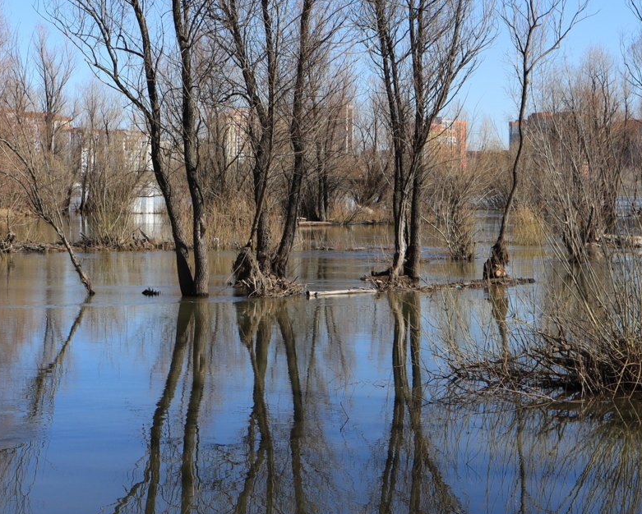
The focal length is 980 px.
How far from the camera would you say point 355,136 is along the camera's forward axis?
134 feet

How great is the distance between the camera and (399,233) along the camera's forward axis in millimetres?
17664

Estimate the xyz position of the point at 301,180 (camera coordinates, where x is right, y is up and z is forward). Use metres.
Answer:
(-0.33, 1.29, 16.39)

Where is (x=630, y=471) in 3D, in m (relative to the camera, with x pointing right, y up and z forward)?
(1.94, -1.34, 6.21)

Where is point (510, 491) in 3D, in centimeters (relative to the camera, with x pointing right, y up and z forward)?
(110, -136, 580)

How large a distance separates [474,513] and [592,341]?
324cm

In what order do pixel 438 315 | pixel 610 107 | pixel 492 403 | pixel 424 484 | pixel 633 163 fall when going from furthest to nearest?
1. pixel 610 107
2. pixel 633 163
3. pixel 438 315
4. pixel 492 403
5. pixel 424 484

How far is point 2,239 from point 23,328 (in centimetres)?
1439

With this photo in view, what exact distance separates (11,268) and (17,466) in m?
15.1

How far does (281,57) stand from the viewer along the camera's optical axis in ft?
52.2

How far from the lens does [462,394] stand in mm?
8366

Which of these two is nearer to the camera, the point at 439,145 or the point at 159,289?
the point at 159,289

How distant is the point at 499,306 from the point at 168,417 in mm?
7359

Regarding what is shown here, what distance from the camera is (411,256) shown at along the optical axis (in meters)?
18.1

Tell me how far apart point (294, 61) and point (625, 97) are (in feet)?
36.1

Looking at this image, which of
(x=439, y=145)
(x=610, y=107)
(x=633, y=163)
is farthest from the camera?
(x=610, y=107)

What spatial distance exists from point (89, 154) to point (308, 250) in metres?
9.73

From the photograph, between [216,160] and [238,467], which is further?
[216,160]

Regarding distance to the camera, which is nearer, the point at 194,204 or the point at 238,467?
the point at 238,467

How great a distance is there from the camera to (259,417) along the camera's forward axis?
25.3 feet

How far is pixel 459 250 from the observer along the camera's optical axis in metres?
22.8

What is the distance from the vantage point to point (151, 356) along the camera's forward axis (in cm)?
1041

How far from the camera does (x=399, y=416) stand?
7668mm
